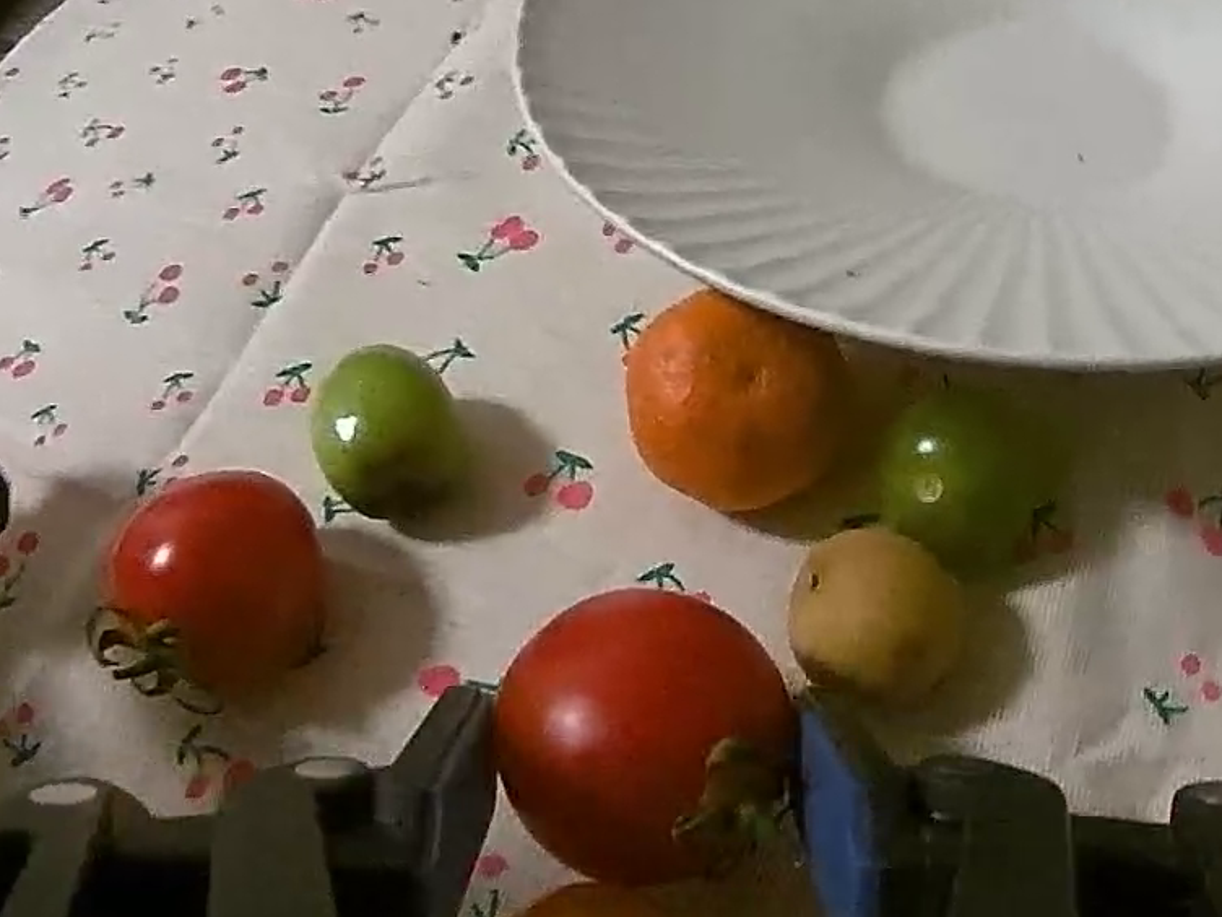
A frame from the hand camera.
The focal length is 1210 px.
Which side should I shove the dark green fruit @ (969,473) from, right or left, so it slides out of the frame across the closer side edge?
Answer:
Left
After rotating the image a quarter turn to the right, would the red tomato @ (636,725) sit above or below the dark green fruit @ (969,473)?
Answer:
Above
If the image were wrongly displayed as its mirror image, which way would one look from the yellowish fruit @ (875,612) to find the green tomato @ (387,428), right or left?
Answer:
Right
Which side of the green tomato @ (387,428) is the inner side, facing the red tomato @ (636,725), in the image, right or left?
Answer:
Right
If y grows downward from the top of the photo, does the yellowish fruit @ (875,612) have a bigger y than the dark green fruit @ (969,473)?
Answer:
Yes
